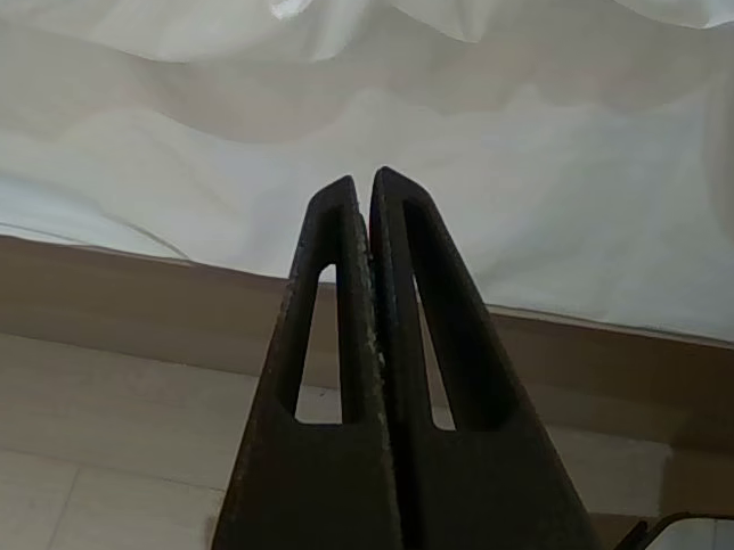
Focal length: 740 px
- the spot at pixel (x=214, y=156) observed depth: 0.452 metres
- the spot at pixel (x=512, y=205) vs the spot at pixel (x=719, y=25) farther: the spot at pixel (x=512, y=205)
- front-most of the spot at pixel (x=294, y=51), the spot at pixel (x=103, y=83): the spot at pixel (x=294, y=51)
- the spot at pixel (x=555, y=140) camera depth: 0.418 metres
